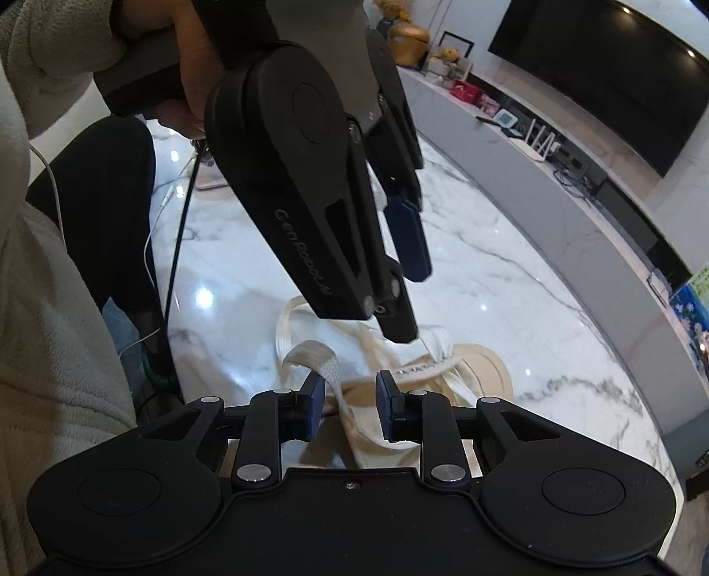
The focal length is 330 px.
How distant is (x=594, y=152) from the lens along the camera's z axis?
119.8 cm

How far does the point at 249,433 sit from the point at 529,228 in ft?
5.44

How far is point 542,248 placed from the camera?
1.39m

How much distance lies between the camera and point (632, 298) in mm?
1030

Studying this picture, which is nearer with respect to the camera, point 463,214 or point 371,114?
point 371,114

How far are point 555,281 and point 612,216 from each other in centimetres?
130.9

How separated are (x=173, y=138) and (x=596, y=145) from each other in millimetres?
1735

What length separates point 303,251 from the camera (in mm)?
87

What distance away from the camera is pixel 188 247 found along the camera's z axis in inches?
12.54

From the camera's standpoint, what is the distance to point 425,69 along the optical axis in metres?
1.85

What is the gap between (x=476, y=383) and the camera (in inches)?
9.54

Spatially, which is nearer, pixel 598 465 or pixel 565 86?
pixel 598 465

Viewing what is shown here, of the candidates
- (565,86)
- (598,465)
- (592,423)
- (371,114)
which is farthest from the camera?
(565,86)

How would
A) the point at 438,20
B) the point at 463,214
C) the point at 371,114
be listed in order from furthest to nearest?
1. the point at 438,20
2. the point at 463,214
3. the point at 371,114

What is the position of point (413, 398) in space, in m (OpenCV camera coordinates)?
(0.019, 0.031, 0.097)

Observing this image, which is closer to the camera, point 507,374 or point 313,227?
point 313,227

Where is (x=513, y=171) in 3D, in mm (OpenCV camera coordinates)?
(794, -623, 1415)

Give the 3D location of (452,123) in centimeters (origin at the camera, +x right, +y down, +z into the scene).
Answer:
(56.6, -98.6, 163.4)

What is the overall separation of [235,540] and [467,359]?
0.24 metres

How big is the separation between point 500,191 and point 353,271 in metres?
1.69

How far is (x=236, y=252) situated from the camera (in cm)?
33.3

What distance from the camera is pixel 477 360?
0.26 m

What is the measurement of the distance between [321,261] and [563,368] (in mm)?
417
